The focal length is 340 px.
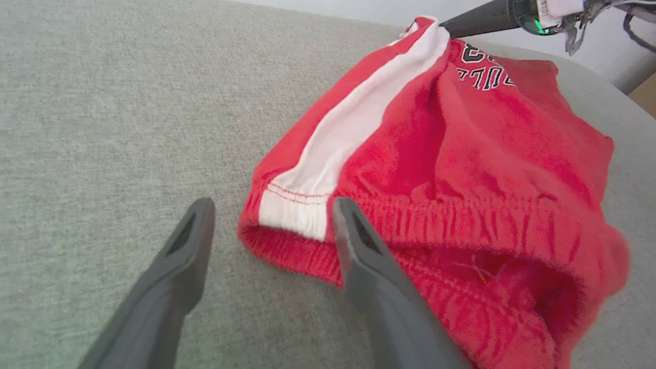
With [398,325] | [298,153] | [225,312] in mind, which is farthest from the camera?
[298,153]

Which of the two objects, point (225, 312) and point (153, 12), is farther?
point (153, 12)

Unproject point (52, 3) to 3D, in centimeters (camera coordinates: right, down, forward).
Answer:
(-16.3, -10.8, 18.0)

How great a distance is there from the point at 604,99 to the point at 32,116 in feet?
1.82

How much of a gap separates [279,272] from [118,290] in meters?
0.05

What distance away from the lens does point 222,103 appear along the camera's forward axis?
167mm

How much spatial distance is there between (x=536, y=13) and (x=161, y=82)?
269mm

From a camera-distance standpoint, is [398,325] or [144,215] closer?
[398,325]

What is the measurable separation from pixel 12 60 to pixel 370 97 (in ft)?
0.56

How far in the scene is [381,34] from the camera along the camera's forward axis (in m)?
0.33

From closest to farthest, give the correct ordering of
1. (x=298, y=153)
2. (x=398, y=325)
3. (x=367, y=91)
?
(x=398, y=325), (x=298, y=153), (x=367, y=91)

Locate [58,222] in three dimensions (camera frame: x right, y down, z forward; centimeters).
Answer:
(-8.8, 1.2, 10.1)

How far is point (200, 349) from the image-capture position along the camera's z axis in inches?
3.79

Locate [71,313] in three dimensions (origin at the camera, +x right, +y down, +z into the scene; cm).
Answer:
(-7.3, 3.7, 8.8)

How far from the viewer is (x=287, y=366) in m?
0.10

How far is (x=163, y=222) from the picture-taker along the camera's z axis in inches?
4.52

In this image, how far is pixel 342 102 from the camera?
6.39 inches

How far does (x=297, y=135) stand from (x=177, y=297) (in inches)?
3.27

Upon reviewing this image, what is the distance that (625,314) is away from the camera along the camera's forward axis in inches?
7.19

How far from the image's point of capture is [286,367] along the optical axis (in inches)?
4.05

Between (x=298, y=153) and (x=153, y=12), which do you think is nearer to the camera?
(x=298, y=153)

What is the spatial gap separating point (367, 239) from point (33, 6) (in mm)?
228

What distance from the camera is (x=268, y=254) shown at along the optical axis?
0.12 metres
